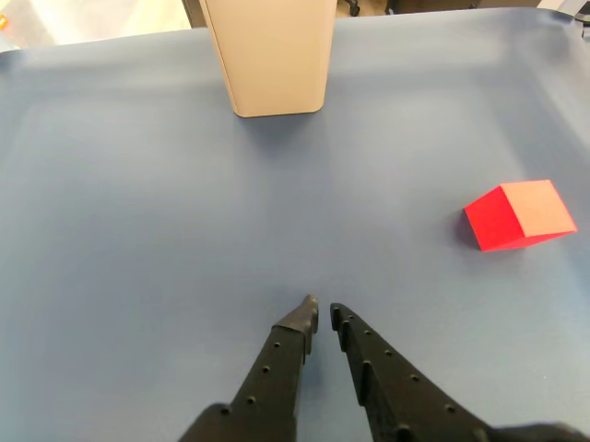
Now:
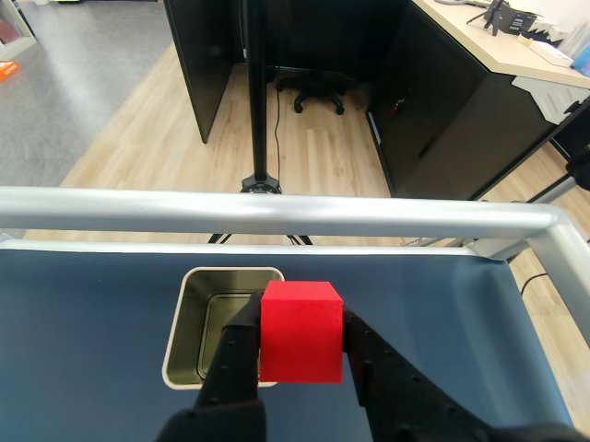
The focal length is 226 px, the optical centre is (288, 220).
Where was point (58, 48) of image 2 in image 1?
out of view
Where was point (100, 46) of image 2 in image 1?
out of view
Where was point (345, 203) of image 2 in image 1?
out of view
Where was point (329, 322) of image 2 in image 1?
moved
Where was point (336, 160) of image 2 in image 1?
hidden
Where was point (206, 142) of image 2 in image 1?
hidden
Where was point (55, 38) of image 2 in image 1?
out of view
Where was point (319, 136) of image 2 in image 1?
hidden
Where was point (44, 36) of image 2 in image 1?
out of view
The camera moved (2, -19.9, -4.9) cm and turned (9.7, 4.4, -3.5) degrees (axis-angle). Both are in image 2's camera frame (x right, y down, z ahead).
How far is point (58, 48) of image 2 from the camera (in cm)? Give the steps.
In image 1: out of view, so can't triangulate
Depth ≈ 201.4 cm
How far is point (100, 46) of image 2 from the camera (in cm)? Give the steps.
In image 1: out of view, so can't triangulate
Depth ≈ 206.0 cm
